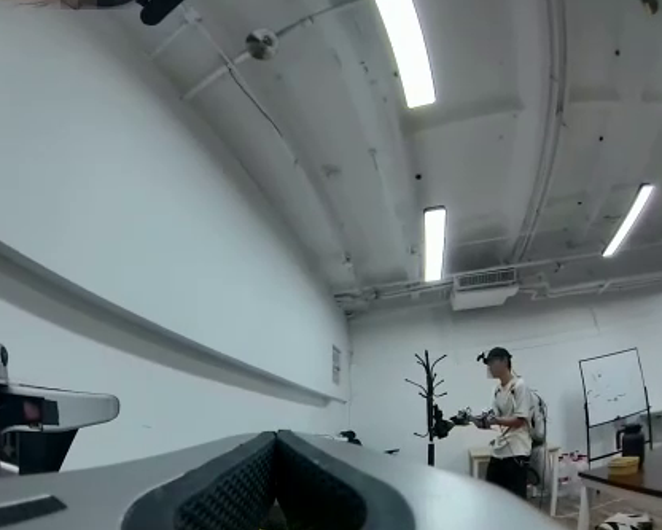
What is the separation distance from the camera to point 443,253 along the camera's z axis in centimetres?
270.2

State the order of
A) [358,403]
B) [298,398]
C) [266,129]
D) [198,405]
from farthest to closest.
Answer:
[358,403] → [298,398] → [266,129] → [198,405]

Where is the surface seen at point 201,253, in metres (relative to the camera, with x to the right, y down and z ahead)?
(-0.820, -0.097, 1.409)

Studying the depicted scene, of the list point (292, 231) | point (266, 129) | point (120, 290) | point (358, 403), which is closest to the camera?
point (120, 290)

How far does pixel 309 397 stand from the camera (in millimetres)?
2652

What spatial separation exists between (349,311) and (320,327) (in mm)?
1513

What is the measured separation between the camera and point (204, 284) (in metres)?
1.373

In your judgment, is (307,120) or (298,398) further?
(298,398)

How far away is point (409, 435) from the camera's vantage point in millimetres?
3192

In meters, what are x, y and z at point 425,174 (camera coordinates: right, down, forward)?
(1.053, -1.007, 2.677)

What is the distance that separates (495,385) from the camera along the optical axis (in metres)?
3.227

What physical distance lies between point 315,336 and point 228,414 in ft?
5.348

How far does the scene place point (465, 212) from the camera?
122.12 inches

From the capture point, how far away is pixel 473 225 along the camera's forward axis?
327.0 centimetres

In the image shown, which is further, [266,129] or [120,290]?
[266,129]

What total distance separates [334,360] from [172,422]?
2668mm

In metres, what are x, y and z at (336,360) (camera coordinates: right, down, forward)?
(0.120, 1.425, 3.469)

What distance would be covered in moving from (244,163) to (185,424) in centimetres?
226.8

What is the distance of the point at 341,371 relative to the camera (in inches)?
140.72

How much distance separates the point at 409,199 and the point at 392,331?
248.4 cm

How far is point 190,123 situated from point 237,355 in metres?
1.828

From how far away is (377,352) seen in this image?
13.556ft

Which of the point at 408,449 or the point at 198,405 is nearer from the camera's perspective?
the point at 198,405
